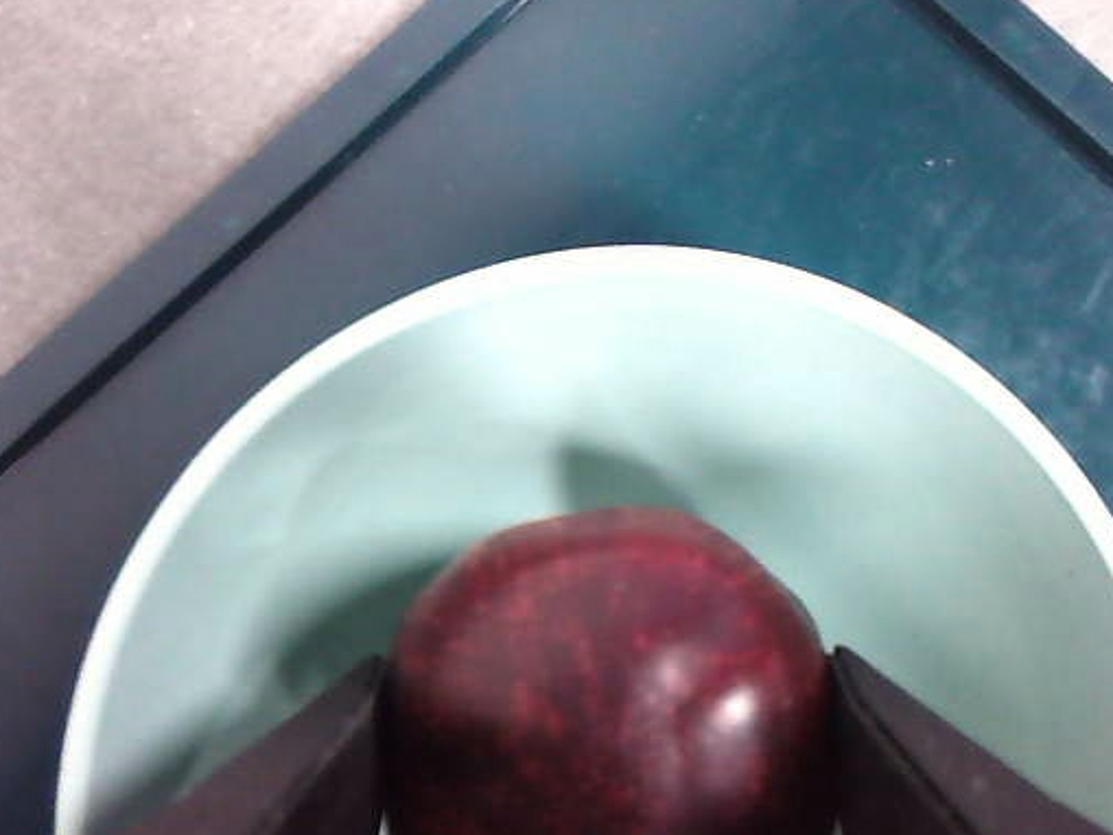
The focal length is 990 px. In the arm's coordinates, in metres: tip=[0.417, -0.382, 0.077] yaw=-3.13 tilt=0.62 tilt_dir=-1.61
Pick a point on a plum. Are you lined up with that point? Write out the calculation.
Plum: at (611, 737)
Where the gripper would land if lowered straight down: (621, 681)
Error right in the image ≈ -0.002 m
Error up in the image ≈ -0.006 m
Image right, in the arm's axes = (cos(yaw), sin(yaw)) = (cos(-3.13), sin(-3.13)) = (-1.000, -0.012)
Image up, in the arm's axes = (-sin(yaw), cos(yaw)) = (0.012, -1.000)
Move = error right * image right + error up * image up = -0.002 * (-1.000, -0.012) + (-0.006) * (0.012, -1.000) = (0.002, 0.006) m
Goal = tip + move = (0.417, -0.382) + (0.002, 0.006) = (0.419, -0.376) m
Length of the move = sqrt(0.002^2 + 0.006^2) = 0.006 m
Lined up (within 0.02 m)? 0.006 < 0.02, so yes
